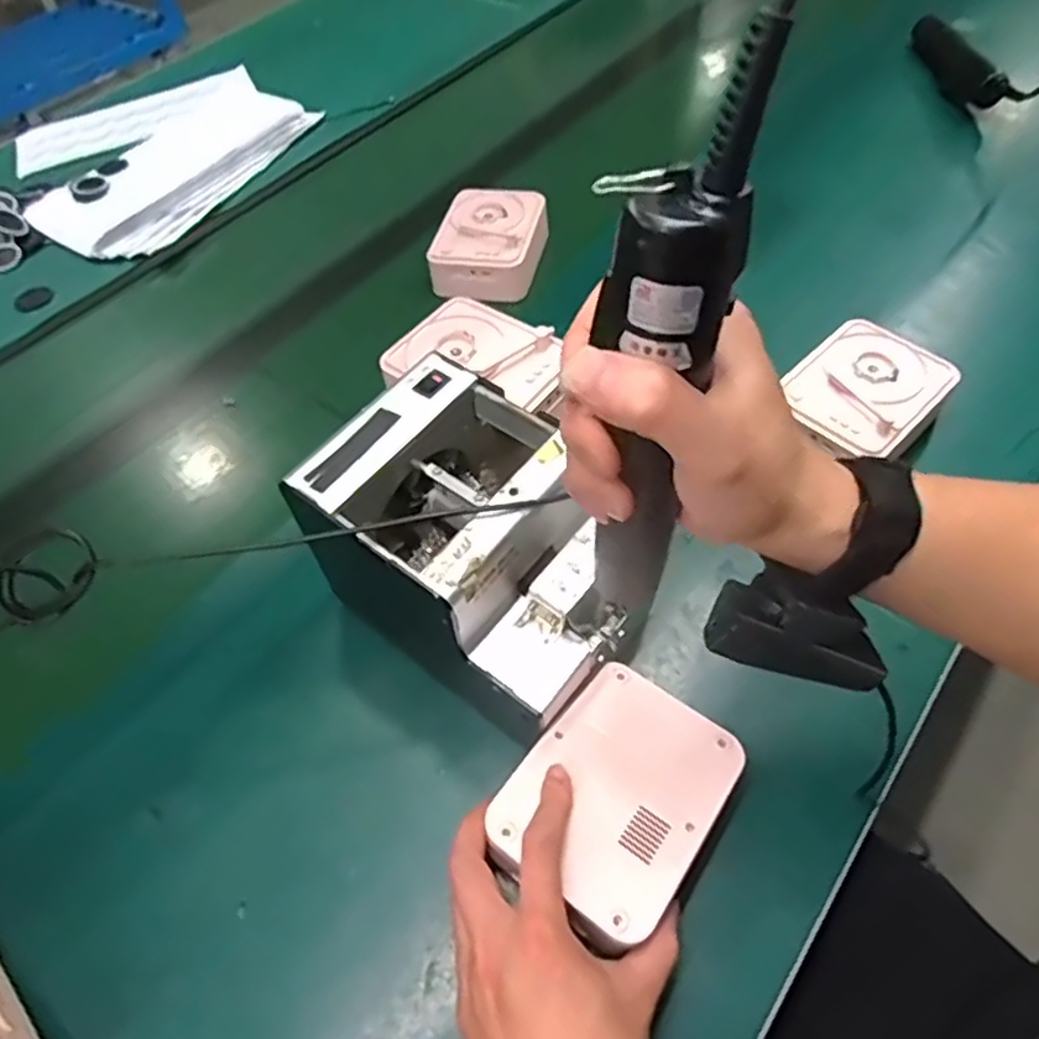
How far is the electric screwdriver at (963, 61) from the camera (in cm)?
85.3
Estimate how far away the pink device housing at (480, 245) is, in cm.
72.6
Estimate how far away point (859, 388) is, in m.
0.538
